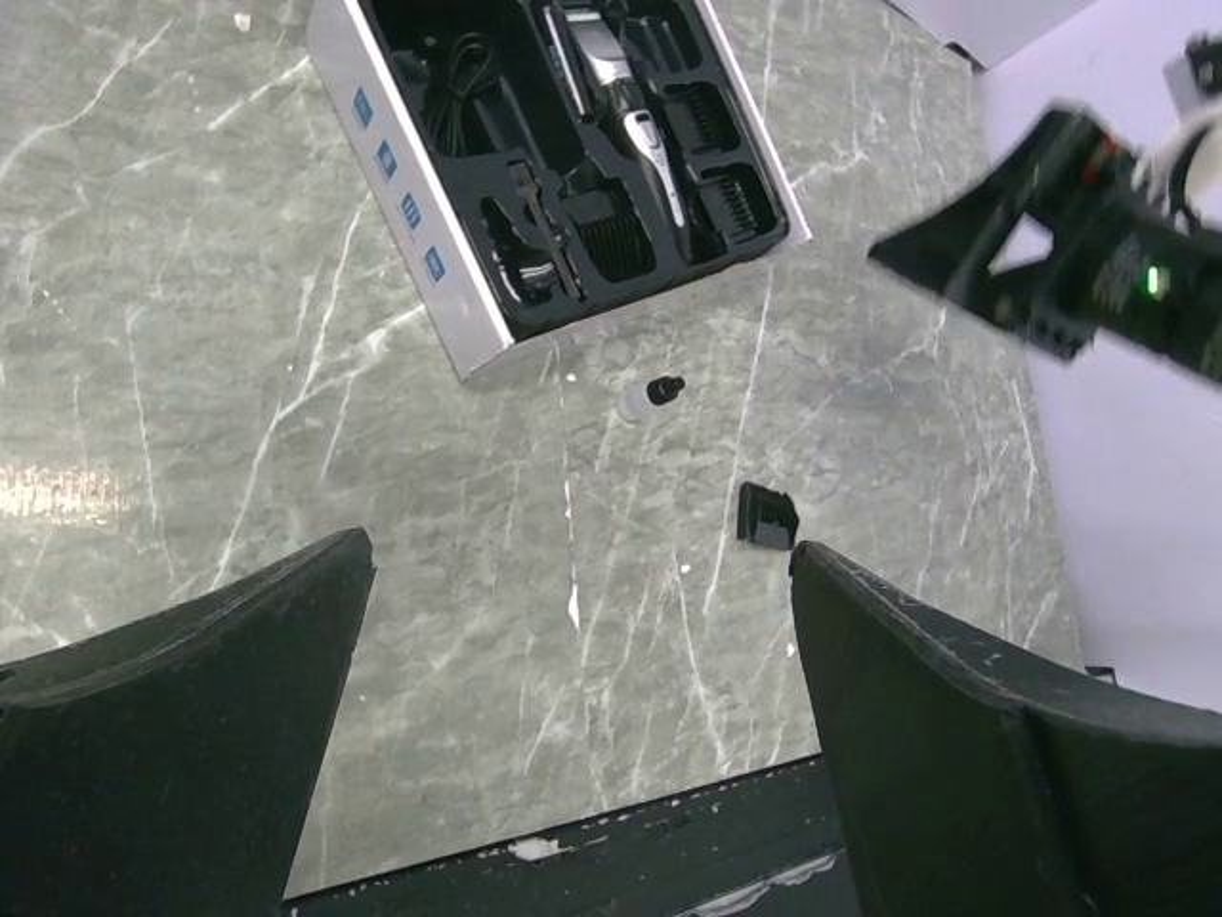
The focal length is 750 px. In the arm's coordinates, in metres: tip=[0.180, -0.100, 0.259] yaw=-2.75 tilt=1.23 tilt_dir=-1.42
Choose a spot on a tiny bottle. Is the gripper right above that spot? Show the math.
Tiny bottle: pixel (646, 400)
Going straight down, the gripper lands at: (290, 617)
Gap right in the image ≈ 0.203 m
Gap up in the image ≈ 0.151 m
Image right, in the arm's axes = (cos(yaw), sin(yaw)) = (cos(-2.75), sin(-2.75)) = (-0.924, -0.382)
Image up, in the arm's axes = (-sin(yaw), cos(yaw)) = (0.382, -0.924)
Move = gap right × image right + gap up × image up = 0.203 × (-0.924, -0.382) + 0.151 × (0.382, -0.924) = (-0.130, -0.217) m
New position = tip + move = (0.180, -0.100) + (-0.130, -0.217) = (0.050, -0.317) m
Length of the move = √((-0.130)² + (-0.217)²) = 0.253 m
Lined up (within 0.02 m)? 0.253 ≥ 0.02, so no
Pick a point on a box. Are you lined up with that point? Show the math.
Box: pixel (516, 161)
Going straight down, the gripper lands at: (290, 617)
Gap right in the image ≈ 0.073 m
Gap up in the image ≈ 0.245 m
Image right, in the arm's axes = (cos(yaw), sin(yaw)) = (cos(-2.75), sin(-2.75)) = (-0.924, -0.382)
Image up, in the arm's axes = (-sin(yaw), cos(yaw)) = (0.382, -0.924)
Move = gap right × image right + gap up × image up = 0.073 × (-0.924, -0.382) + 0.245 × (0.382, -0.924) = (0.026, -0.254) m
New position = tip + move = (0.180, -0.100) + (0.026, -0.254) = (0.206, -0.354) m
Length of the move = √(0.026² + (-0.254)²) = 0.255 m
Lined up (within 0.02 m)? 0.255 ≥ 0.02, so no
